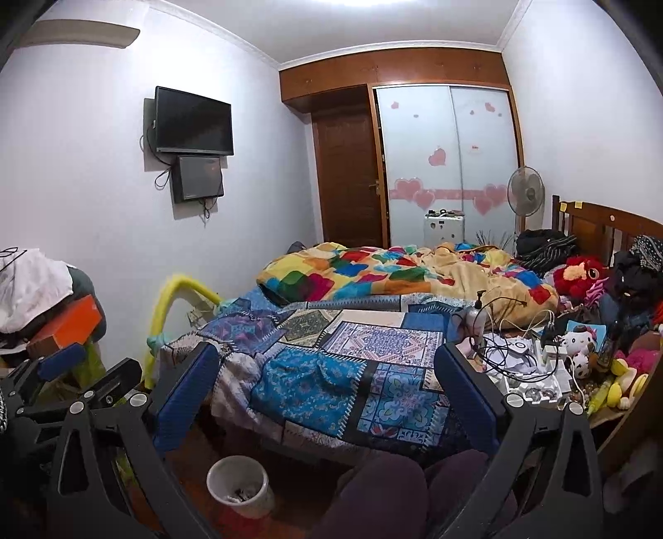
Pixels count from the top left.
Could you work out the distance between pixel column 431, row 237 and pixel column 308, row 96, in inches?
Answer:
77.8
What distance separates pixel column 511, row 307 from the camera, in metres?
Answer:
0.749
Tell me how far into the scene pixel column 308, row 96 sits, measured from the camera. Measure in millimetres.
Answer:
2310
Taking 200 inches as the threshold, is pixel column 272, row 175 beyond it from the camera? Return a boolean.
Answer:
false
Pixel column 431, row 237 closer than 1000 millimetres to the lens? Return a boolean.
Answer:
false
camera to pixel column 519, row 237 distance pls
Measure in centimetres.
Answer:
132.1
